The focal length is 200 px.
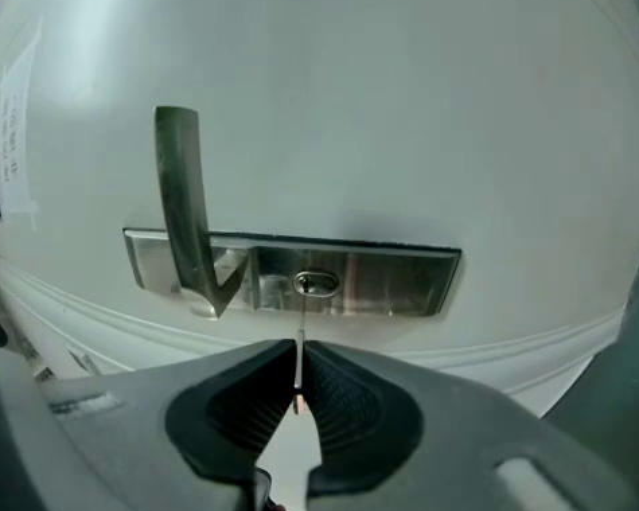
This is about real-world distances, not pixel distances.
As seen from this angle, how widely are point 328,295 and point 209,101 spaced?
0.185 meters

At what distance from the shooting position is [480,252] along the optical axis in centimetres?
16.8

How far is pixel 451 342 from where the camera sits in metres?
0.215

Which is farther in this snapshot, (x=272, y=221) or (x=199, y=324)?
(x=199, y=324)

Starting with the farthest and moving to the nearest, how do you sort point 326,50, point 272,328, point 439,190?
point 272,328, point 439,190, point 326,50

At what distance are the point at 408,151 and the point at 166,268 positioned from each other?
0.234 meters

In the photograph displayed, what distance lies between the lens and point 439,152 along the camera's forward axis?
0.440ft

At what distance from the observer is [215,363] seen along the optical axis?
2.67 inches

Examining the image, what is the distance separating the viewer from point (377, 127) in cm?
12.8

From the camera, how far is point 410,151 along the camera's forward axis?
0.134 m

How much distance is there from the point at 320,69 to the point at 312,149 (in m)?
0.060

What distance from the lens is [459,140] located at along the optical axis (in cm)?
13.0

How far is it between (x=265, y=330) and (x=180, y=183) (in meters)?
0.165

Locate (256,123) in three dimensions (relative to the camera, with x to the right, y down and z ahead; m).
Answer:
(-0.044, -0.095, 0.125)

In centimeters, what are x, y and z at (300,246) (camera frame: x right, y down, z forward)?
(-1.4, -0.7, 15.7)

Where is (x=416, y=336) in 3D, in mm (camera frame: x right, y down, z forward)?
(106, 89, 208)

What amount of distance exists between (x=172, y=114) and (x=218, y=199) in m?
0.084

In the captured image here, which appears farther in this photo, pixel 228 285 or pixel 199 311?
pixel 228 285

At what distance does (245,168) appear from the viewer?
138mm

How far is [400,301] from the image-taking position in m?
0.181

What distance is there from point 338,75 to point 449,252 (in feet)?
0.546

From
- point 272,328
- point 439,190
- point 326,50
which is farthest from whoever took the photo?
point 272,328
